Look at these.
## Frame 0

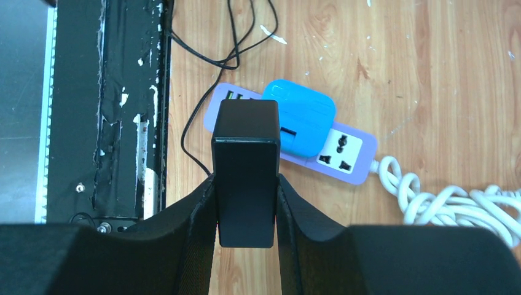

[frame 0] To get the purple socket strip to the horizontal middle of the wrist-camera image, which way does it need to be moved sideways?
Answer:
left
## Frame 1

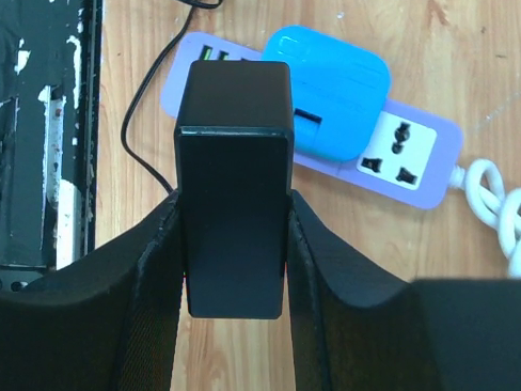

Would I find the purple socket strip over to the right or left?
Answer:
right
